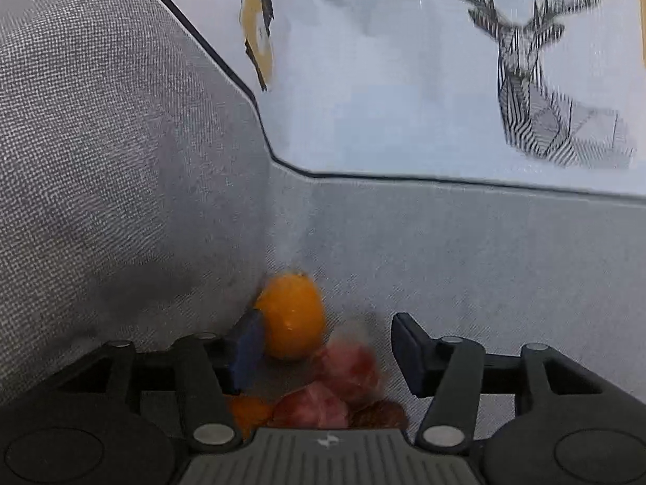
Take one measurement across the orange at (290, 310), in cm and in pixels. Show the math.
Actual size ≈ 4.1 cm
Edge pixels: (282, 274), (301, 358)
Size in pixels = √((301 − 282)² + (358 − 274)²) = 86 px
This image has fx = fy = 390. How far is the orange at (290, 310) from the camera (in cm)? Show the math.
Distance from the camera = focal length × actual size / size in pixels = 390 × 4.1 / 86 = 18.6 cm
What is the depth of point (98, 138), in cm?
9.9
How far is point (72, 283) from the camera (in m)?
0.086
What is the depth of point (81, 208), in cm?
9.2
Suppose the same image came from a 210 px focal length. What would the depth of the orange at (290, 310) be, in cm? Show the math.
Distance from the camera = focal length × actual size / size in pixels = 210 × 4.1 / 86 = 10.0 cm
